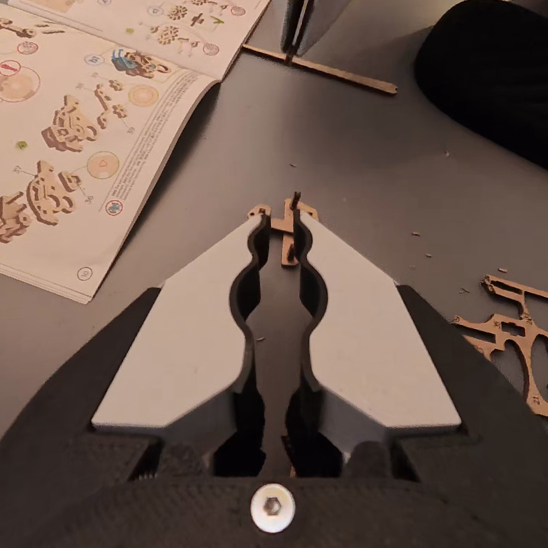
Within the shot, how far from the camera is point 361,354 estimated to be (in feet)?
0.255

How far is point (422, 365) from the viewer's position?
75 mm

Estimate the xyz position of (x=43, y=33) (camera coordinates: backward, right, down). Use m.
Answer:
(-0.203, -0.128, -0.134)

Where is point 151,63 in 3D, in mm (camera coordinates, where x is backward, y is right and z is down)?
(-207, -69, -121)

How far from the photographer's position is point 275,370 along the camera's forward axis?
16.5cm

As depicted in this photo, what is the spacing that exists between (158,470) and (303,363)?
3.2 cm

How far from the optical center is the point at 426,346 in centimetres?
7.9

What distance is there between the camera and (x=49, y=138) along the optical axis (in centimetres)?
18.3

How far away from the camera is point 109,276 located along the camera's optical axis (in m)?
0.172

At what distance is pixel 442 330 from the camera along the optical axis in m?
0.082

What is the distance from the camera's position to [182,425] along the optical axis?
67 mm

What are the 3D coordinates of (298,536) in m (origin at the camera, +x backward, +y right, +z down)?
(-0.050, 0.003, 0.033)

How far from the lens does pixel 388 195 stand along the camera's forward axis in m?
0.205

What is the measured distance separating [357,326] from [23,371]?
0.140m
